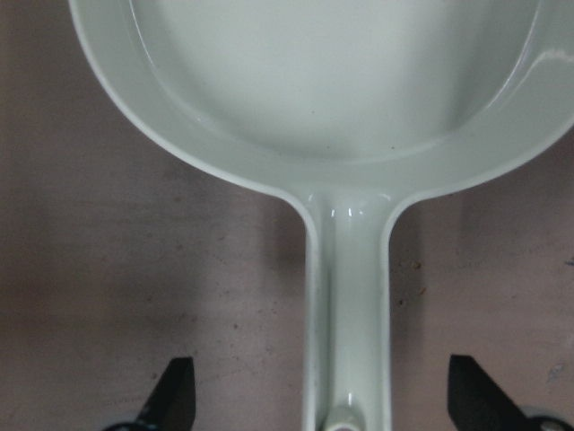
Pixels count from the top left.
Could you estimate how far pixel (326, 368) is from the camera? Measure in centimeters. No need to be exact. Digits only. 14
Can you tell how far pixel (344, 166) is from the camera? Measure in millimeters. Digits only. 209
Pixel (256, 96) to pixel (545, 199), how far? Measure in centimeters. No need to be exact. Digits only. 16
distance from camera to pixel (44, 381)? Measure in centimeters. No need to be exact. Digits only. 23
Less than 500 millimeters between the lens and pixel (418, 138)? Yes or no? yes
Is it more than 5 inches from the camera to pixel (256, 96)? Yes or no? yes
